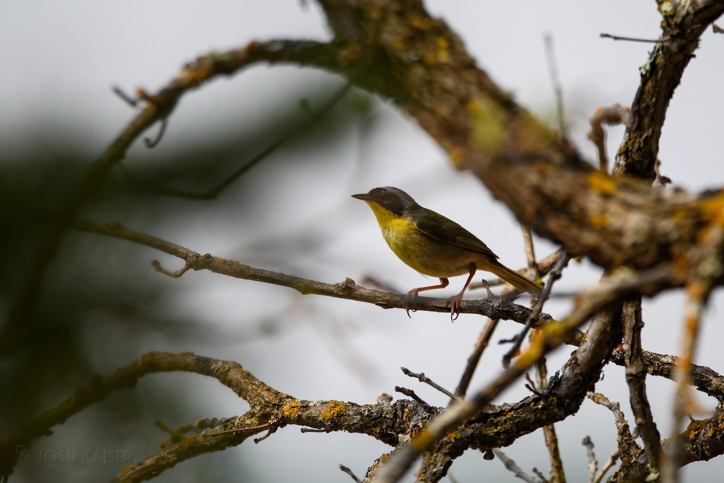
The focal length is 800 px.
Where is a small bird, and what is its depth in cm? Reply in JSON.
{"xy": [435, 244], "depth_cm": 43.5}
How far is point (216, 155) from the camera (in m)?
0.159
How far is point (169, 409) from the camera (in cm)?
16.9
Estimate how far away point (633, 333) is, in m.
0.220
